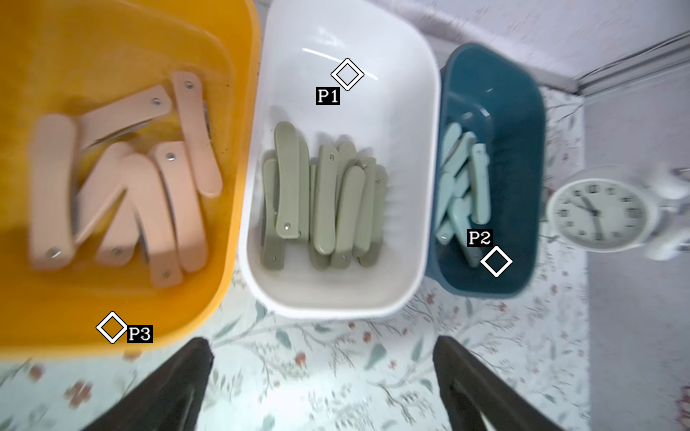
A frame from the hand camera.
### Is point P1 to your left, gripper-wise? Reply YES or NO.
NO

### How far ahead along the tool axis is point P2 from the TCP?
18.8cm

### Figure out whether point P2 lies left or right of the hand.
right

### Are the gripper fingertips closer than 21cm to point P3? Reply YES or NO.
YES

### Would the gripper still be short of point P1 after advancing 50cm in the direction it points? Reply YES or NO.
NO

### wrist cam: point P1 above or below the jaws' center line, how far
up 9.6cm

